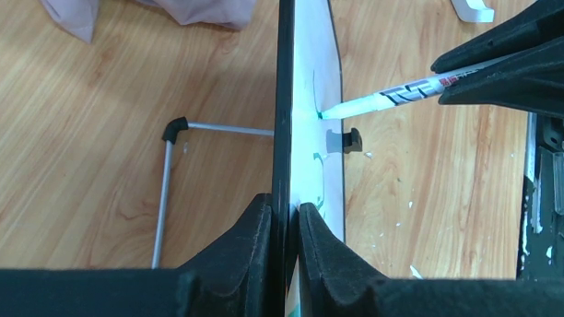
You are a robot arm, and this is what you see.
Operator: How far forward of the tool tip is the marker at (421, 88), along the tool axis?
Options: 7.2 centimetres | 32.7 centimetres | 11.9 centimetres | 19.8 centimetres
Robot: 7.2 centimetres
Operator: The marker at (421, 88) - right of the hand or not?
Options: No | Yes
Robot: Yes
